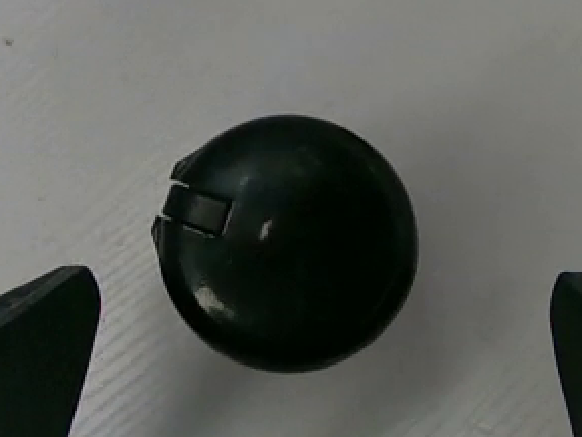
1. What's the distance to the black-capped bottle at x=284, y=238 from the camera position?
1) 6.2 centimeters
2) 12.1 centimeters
2
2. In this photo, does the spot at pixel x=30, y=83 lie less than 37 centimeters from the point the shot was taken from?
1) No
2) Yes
2
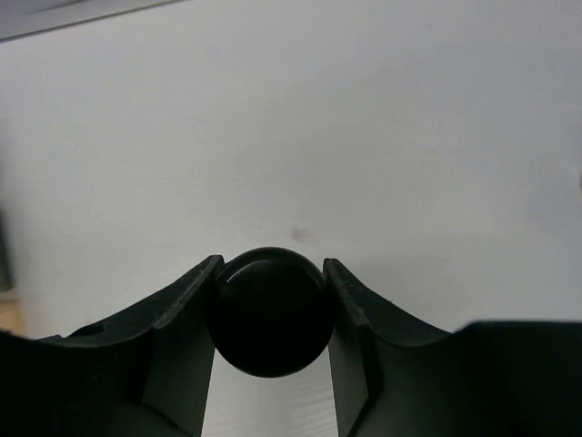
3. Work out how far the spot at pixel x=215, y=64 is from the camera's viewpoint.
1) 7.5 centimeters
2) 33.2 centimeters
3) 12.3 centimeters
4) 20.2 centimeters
2
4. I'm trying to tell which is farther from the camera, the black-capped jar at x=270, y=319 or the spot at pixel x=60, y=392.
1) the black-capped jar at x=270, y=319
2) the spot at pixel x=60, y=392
1
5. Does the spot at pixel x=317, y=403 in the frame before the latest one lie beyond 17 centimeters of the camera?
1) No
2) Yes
2
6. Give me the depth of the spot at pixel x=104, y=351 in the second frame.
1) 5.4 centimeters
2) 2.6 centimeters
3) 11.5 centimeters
1
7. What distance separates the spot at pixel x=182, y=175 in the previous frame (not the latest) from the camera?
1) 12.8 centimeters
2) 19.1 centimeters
1
